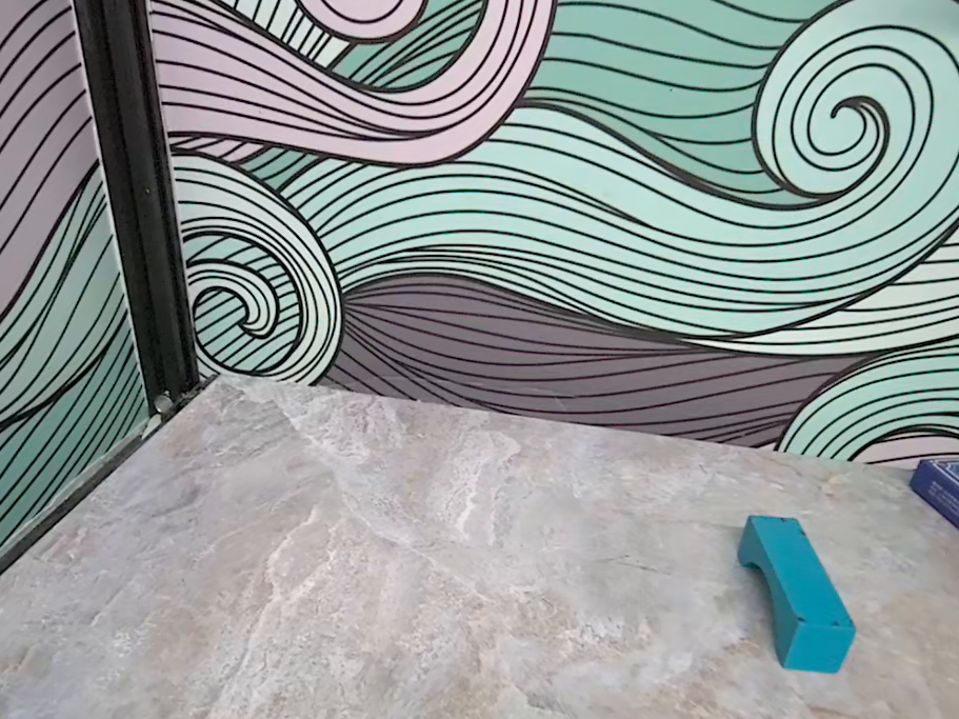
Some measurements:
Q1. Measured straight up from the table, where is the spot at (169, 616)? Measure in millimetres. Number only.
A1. 0

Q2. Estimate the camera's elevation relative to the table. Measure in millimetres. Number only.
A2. 222

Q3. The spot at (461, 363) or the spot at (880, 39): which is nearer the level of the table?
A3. spot at (461, 363)

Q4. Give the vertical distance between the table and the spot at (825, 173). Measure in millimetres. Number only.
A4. 154

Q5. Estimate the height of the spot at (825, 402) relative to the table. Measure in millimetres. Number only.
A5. 19

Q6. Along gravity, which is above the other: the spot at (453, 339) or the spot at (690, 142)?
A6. spot at (690, 142)

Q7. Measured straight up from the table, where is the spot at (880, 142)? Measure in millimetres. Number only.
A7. 172

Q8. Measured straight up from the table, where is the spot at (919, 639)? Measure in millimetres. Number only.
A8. 0

